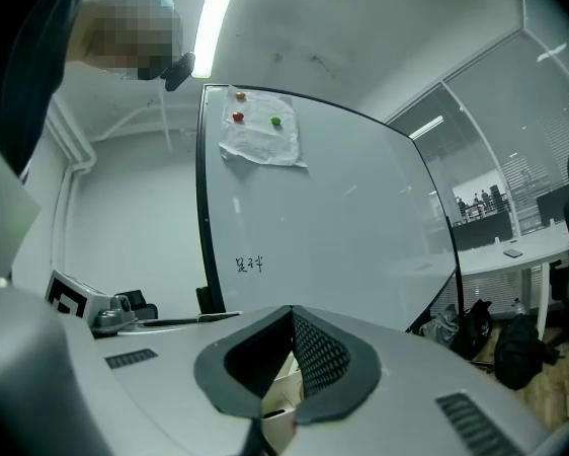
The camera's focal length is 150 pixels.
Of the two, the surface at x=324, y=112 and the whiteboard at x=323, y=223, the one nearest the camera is the whiteboard at x=323, y=223.
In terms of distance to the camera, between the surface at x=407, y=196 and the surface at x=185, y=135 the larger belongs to the surface at x=185, y=135.
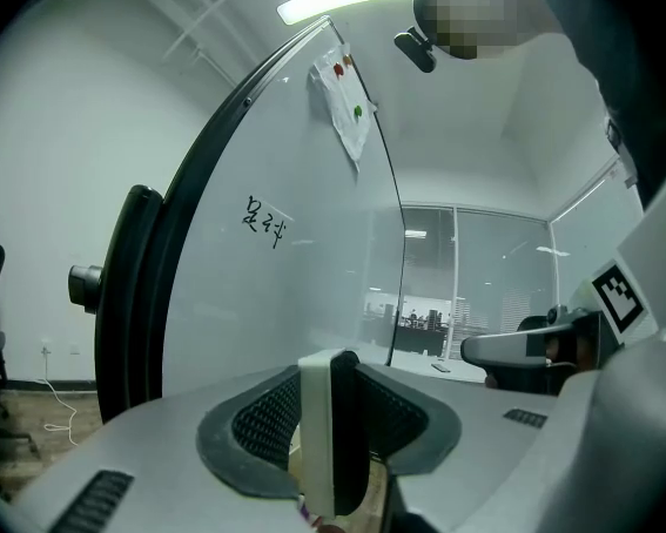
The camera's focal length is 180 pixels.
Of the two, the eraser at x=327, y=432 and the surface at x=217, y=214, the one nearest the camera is the eraser at x=327, y=432.
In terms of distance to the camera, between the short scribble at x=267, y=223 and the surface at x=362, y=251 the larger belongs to the surface at x=362, y=251.
